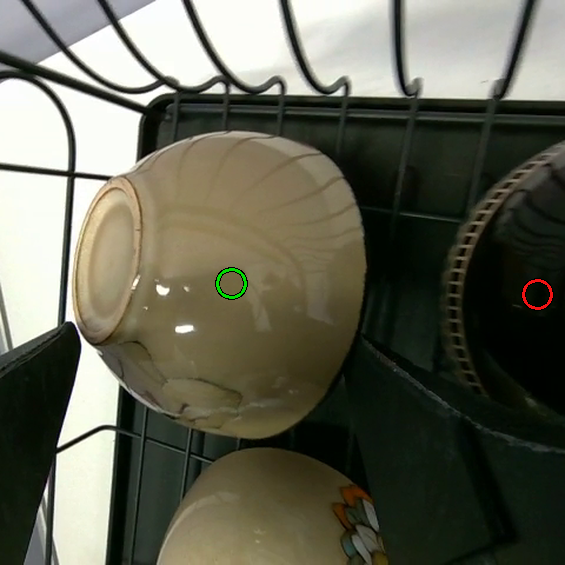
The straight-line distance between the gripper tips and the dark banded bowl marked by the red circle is four inches.
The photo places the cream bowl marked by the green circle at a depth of five inches.
